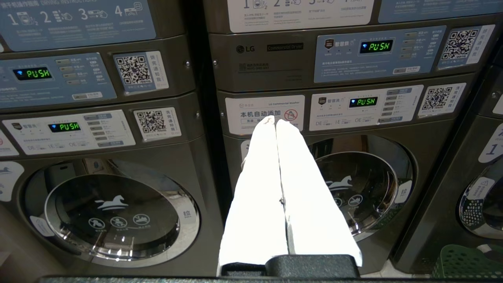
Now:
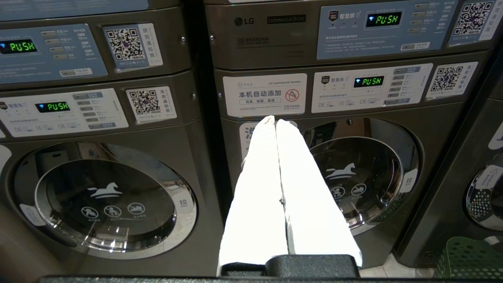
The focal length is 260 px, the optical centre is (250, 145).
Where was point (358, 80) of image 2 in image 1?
[353, 100]
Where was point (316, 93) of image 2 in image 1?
[314, 113]
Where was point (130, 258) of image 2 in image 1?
[134, 266]
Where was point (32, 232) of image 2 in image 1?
[40, 242]
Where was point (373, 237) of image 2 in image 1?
[371, 244]
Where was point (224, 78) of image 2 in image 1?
[226, 99]
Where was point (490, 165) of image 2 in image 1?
[481, 177]
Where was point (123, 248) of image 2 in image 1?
[129, 256]
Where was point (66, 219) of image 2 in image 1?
[75, 231]
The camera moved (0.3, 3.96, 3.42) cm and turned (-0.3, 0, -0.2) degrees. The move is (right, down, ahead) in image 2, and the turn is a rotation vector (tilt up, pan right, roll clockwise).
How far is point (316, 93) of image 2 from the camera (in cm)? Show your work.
Match in image 1: (314, 113)
Lens distortion: small
Without the rotation = (314, 113) rotated by (0.3, 0, 0.2) degrees = (314, 112)
Disparity in y = 112 - 93 = 19 px
Pixels from centre = 112 - 145 = -33 px
Depth = (focal length × move down - pixels from centre × move ahead) / disparity = (260 × 3.96 - (-33) × 3.42) / 19 = (1029.6 - (-112.86)) / 19 = 1142.46 / 19 = 60.1 cm
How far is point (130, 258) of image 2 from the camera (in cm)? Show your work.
Match in image 1: (134, 266)
Lens distortion: small
Without the rotation = (134, 266) rotated by (0.3, 0, 0.2) degrees = (134, 264)
Disparity in y = 264 - 258 = 6 px, too small to triangulate
Estimated depth ≈ 96.0 cm
